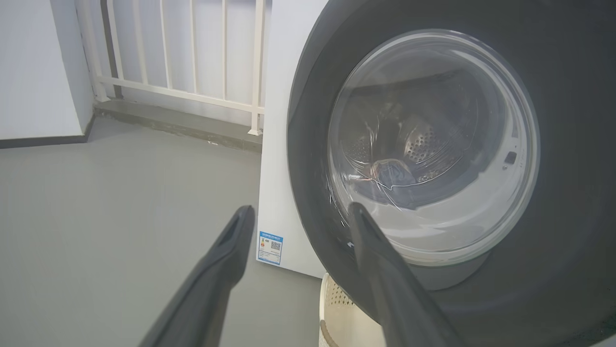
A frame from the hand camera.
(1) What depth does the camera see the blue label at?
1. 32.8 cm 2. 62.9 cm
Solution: 2
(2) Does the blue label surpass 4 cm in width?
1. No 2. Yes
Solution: 2
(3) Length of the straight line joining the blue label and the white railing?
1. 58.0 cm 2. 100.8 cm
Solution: 2
